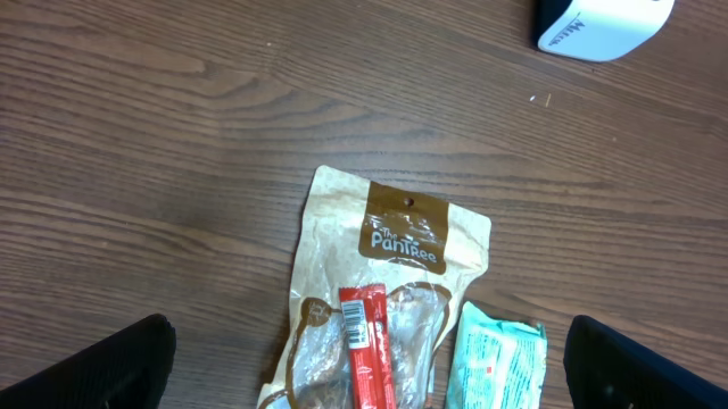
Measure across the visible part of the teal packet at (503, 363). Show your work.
Real size ≈ 7.2 cm
Opposite edges: (455, 355), (545, 370)
Size in the image = √((545 - 455)² + (370 - 355)²) = 91 px
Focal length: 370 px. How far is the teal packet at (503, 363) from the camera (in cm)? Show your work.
Depth = focal length · real size / size in the image = 370 · 7.2 / 91 = 29.3 cm
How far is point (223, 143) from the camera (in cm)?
27.2
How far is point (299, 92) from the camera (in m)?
0.286
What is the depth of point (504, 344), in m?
0.287
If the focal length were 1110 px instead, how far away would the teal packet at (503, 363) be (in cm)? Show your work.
Depth = focal length · real size / size in the image = 1110 · 7.2 / 91 = 87.8 cm
